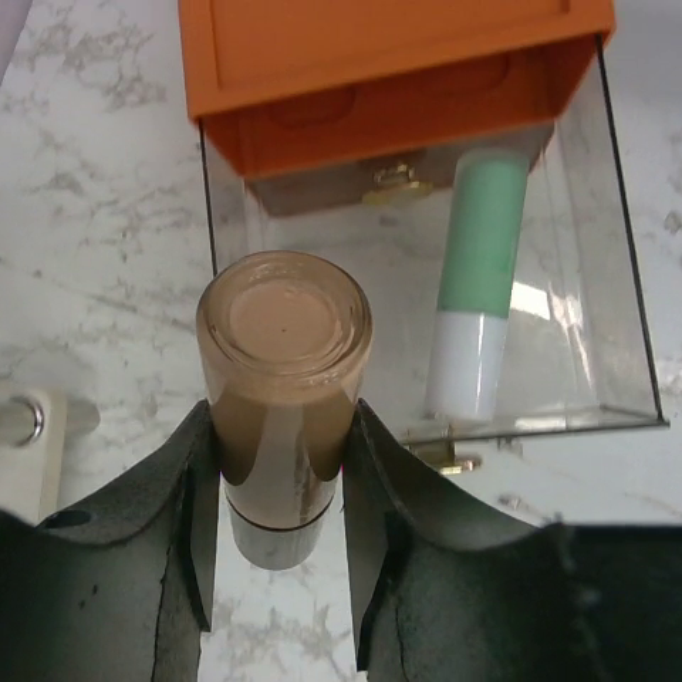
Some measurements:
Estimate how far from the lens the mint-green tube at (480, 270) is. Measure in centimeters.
Roughly 23.6 centimeters.
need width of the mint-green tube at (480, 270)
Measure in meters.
My estimate is 0.030 meters.
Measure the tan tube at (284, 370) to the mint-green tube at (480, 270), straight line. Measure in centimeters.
Roughly 16.7 centimeters in a straight line.
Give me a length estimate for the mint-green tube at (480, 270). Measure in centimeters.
Somewhere around 11.9 centimeters.
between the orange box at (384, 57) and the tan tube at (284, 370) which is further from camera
The orange box is the farther one.
